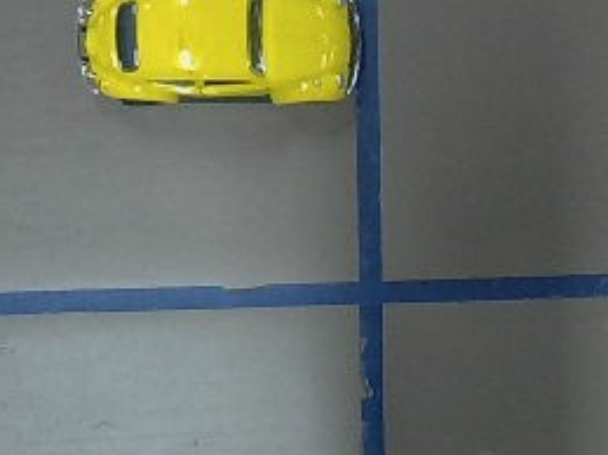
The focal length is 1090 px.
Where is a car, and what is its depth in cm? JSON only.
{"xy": [156, 45], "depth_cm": 42.9}
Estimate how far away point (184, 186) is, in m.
0.47
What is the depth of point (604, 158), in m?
0.47
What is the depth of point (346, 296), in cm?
47.6
